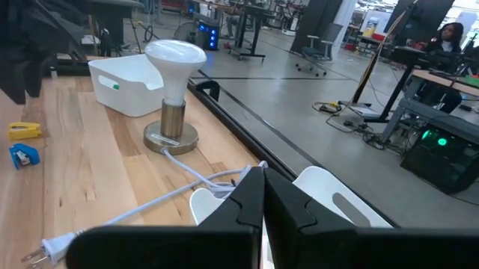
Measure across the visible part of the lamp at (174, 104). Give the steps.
Actual span ≈ 18.4 cm
Edges: (174, 154), (176, 40)
Apparent span = √((176 - 174)² + (154 - 40)²) = 114 px
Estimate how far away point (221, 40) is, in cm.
513.0
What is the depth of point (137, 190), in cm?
33.7
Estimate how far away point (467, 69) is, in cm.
231.7
